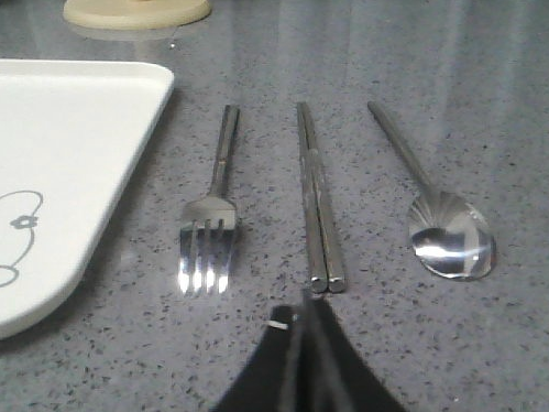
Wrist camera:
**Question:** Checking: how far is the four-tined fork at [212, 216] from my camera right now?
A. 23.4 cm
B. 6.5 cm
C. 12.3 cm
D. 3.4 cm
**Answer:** A

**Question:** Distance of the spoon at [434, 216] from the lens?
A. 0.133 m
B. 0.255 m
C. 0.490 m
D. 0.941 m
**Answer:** B

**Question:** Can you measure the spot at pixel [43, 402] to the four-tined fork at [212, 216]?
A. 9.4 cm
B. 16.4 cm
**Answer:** A

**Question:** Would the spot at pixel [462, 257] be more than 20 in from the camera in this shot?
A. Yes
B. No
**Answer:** B

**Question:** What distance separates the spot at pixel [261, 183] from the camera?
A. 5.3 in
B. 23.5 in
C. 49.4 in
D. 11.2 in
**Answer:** D

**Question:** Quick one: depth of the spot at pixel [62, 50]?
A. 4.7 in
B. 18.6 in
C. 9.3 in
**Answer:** B

